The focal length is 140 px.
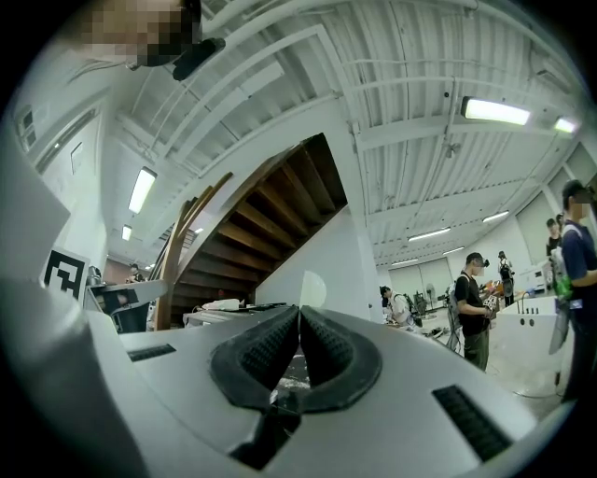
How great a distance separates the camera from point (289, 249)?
2.23 metres

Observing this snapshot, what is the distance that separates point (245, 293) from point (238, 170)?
1.98 m

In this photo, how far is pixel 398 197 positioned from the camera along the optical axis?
2.13 m

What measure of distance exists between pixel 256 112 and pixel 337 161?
0.89 m

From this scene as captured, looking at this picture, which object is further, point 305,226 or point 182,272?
point 305,226

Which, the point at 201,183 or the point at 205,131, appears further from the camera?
the point at 201,183

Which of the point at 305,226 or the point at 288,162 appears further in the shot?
the point at 305,226

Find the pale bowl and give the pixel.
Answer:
(312,288)

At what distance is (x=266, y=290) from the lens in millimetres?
2243

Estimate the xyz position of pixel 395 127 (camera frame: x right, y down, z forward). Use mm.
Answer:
(927, -1092, 1016)

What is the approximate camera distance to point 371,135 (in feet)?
3.63

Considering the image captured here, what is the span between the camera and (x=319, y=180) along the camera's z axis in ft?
5.02

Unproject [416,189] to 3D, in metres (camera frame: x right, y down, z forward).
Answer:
(1.942, -0.823, 1.902)

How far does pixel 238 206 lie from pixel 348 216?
5.252ft

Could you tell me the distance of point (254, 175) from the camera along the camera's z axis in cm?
119.6

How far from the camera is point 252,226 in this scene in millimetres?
1492

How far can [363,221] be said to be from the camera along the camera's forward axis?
93.79 inches

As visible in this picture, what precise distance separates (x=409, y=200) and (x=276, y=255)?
2.58 m
